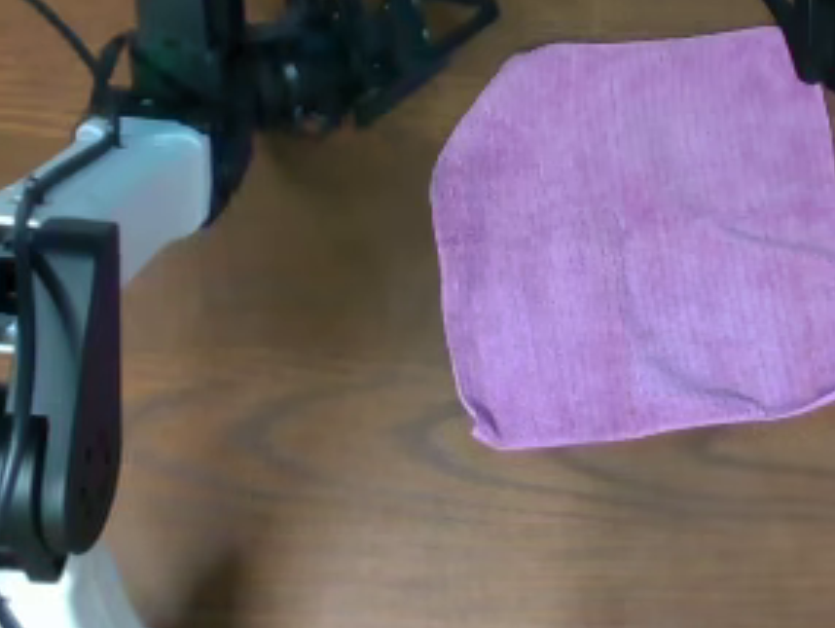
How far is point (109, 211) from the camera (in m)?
0.563
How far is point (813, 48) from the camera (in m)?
0.612
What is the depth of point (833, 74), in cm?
59.4
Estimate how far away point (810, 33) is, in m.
0.603
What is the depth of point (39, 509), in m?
0.483
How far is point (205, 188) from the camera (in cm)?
68.3
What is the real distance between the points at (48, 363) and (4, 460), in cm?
3.8
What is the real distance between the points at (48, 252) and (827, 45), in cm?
34.6
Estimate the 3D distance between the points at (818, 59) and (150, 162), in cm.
31.6
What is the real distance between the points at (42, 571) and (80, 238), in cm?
12.8
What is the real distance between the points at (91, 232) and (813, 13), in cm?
32.2
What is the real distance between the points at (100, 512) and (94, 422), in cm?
4.2
